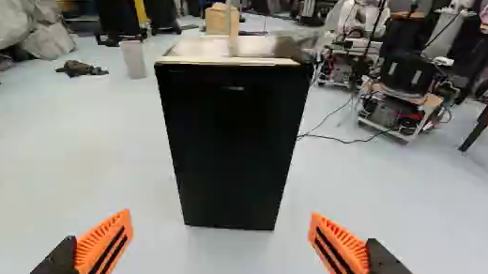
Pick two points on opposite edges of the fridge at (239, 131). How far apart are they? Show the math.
Physical size: about 45.3 cm
Edges: (166, 130), (297, 133)
Size in pixels = sqrt((297 - 166)^2 + (133 - 130)^2) = 131 px
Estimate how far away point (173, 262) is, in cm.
100.0
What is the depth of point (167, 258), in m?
1.01
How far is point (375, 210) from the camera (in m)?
1.23
